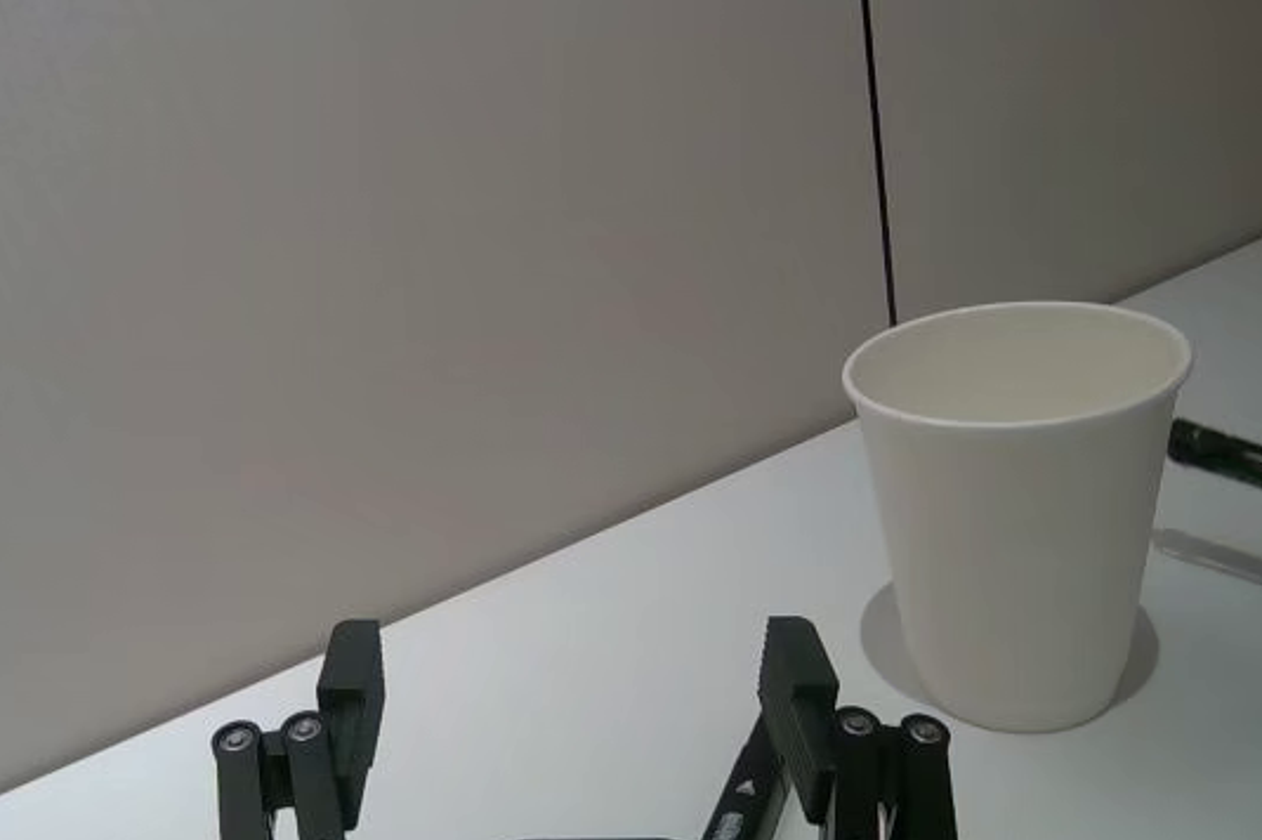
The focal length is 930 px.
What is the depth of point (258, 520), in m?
0.390
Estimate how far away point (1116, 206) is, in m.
0.535
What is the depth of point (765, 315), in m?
0.461
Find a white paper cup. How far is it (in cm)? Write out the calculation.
Location: (1015, 510)
Edge pixels: (874, 479), (1149, 538)
Apparent size = sqrt((1149 - 874)**2 + (538 - 479)**2) = 281 px
True size ~ 7.8 cm
Distance from the camera = focal length * true size / apparent size = 930 * 7.8 / 281 = 25.8 cm
